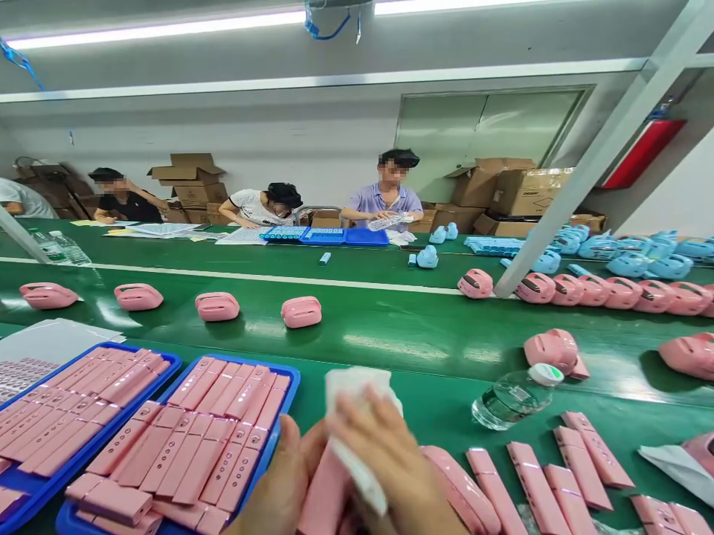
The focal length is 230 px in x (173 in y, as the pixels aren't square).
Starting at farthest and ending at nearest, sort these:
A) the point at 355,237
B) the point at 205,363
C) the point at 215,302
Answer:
the point at 355,237
the point at 215,302
the point at 205,363

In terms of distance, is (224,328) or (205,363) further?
(224,328)

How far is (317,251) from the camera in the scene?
119.5 centimetres

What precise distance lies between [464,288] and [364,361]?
53.3cm

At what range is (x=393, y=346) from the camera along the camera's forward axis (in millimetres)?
647

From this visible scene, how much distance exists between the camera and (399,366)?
59.6 centimetres

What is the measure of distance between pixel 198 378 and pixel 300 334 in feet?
0.919

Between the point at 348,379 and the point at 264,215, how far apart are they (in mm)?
1631

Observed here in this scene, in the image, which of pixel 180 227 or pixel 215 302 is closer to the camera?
pixel 215 302

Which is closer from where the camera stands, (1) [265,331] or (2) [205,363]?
(2) [205,363]

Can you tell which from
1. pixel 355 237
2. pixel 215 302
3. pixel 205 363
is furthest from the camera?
pixel 355 237

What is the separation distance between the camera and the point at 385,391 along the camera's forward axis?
22.9 cm

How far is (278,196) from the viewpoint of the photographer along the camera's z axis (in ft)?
4.756

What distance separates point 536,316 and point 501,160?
2.870m

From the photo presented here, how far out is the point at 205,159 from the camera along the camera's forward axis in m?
2.655

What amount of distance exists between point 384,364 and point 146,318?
79.6 cm

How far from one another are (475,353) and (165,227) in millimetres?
1886

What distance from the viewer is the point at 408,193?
1.609m

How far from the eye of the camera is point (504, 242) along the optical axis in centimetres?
134.5

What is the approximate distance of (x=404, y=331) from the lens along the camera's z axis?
28.06 inches

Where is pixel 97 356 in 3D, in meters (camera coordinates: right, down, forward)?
(-0.638, 0.291, 0.490)

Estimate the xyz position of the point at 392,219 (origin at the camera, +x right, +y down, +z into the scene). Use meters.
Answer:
(0.179, -0.338, 1.275)

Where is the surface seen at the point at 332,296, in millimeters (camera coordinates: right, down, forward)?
(-89, 134, 808)
